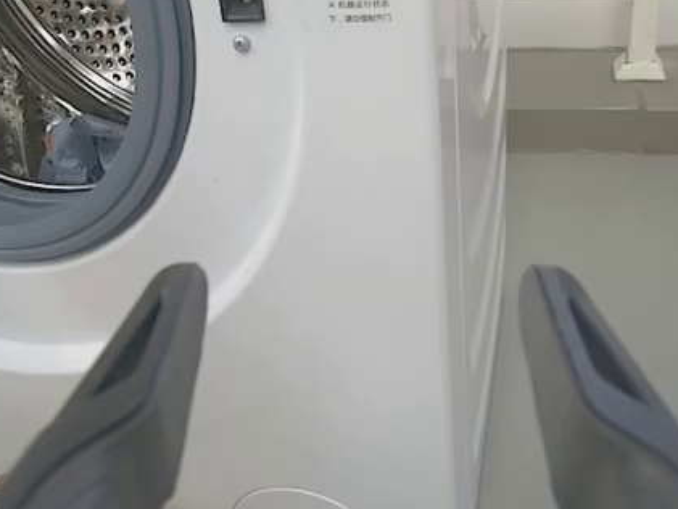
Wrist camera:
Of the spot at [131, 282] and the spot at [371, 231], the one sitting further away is the spot at [131, 282].
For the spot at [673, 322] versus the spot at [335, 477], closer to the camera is the spot at [335, 477].
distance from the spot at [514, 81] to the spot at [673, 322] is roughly 50.1 cm
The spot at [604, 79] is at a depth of 116.7 cm.
